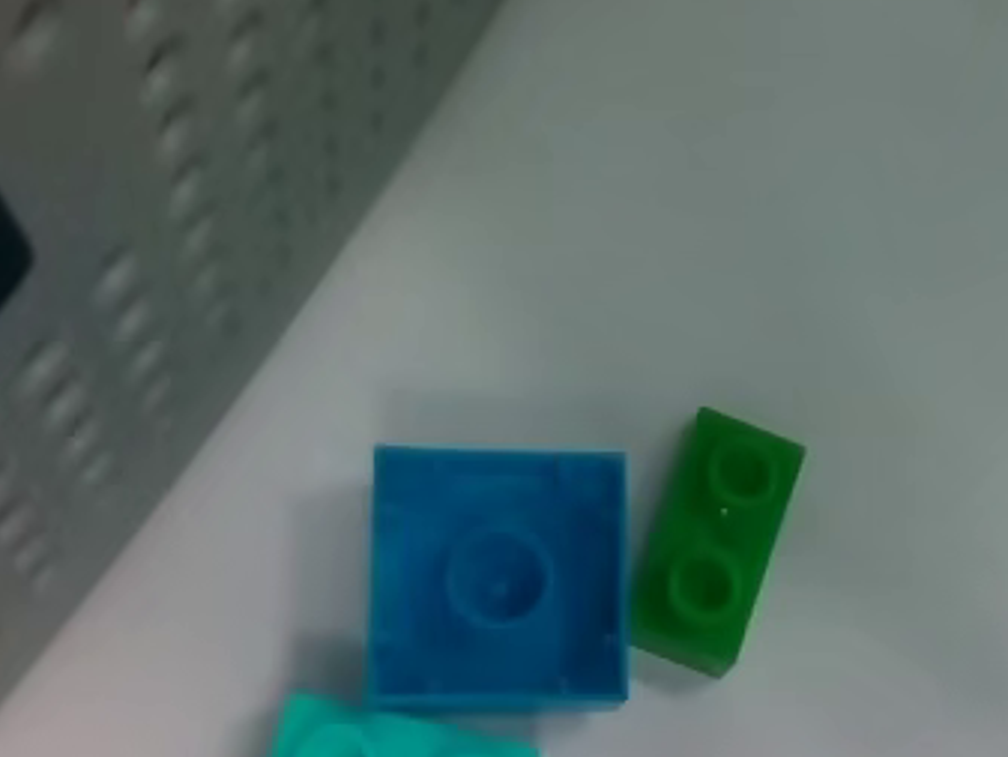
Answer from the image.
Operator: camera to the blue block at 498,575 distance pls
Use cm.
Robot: 22.4 centimeters.
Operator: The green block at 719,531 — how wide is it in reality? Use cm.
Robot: 1.6 centimeters.
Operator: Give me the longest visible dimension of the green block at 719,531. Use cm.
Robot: 3.3 centimeters.
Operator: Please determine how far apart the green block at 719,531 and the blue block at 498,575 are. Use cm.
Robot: 2.9 centimeters.
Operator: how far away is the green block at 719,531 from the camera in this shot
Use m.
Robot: 0.233 meters.
